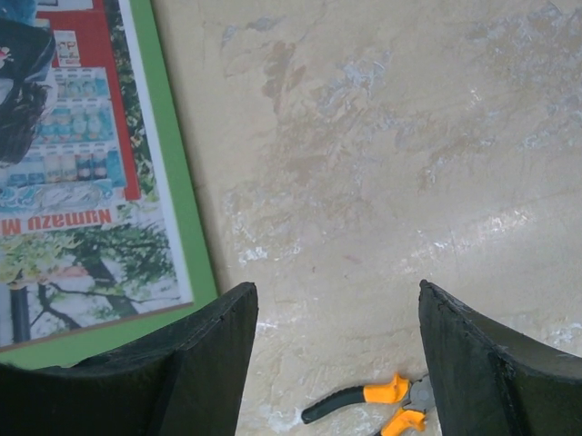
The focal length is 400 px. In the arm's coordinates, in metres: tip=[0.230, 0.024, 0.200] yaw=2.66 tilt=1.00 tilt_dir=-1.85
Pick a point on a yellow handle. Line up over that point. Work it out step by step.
Yellow handle: pixel (386, 394)
Where the gripper would land: (406, 289)
Error right in the picture ≈ -0.016 m
Error up in the picture ≈ -0.081 m
Picture right, in the arm's axes = (cos(yaw), sin(yaw)) = (cos(2.66), sin(2.66)) = (-0.886, 0.463)
Picture up, in the arm's axes = (-sin(yaw), cos(yaw)) = (-0.463, -0.886)
Move = error right * picture right + error up * picture up = -0.016 * (-0.886, 0.463) + (-0.081) * (-0.463, -0.886) = (0.052, 0.064) m
New position = tip + move = (0.230, 0.024) + (0.052, 0.064) = (0.282, 0.088) m
Length of the move = sqrt(0.052^2 + 0.064^2) = 0.082 m
Lined up already (within 0.02 m)? 0.082 >= 0.02, so no
